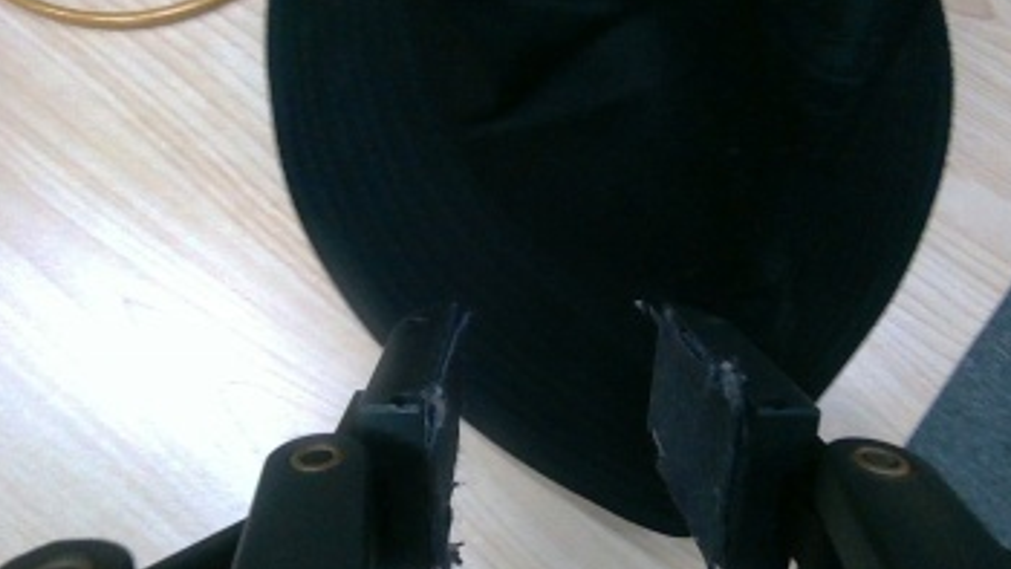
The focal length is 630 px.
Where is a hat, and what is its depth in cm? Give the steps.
Pixel: (576, 148)
Edges: (322, 258), (908, 258)
Apparent span = 908 - 322 = 586 px
Real span ≈ 20.7 cm
Distance from the camera = focal length · real span / apparent span = 630 · 20.7 / 586 = 22.3 cm
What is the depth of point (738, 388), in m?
0.079
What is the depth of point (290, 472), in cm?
6.9
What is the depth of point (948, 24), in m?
0.238
